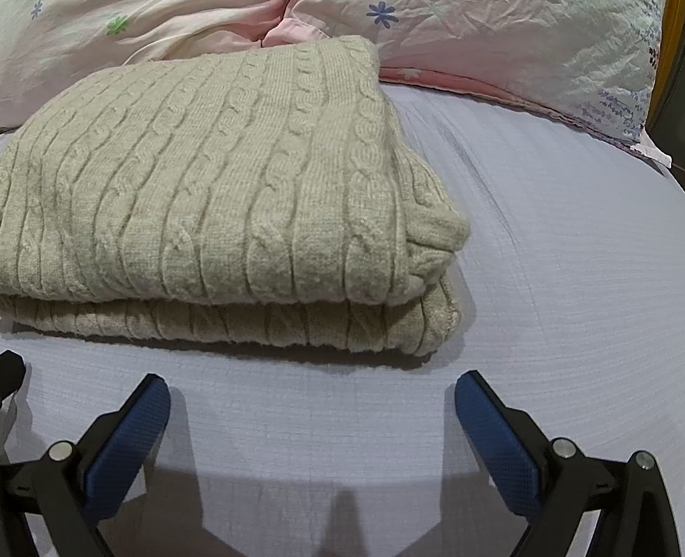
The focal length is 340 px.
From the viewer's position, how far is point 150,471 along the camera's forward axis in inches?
3.22

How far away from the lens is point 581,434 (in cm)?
9.8

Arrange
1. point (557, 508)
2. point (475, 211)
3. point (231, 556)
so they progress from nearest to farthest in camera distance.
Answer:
point (557, 508) → point (231, 556) → point (475, 211)

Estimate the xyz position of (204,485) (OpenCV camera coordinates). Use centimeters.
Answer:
(-4.0, 6.2, 8.3)

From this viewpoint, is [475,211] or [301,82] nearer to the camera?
[301,82]

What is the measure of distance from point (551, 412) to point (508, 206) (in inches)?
4.11

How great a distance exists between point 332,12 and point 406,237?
0.666 ft

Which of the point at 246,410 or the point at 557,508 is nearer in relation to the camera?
the point at 557,508

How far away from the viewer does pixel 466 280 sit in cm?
13.3

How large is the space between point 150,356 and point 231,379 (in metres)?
0.03

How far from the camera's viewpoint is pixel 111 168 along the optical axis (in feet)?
0.27

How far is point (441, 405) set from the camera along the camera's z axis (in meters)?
0.10

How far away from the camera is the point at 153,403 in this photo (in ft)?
0.27

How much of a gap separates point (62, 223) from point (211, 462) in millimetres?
88

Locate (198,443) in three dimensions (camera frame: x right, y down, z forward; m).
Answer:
(-0.043, 0.051, 0.090)

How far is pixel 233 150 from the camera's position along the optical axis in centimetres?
8.9

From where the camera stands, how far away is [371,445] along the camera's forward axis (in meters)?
0.10
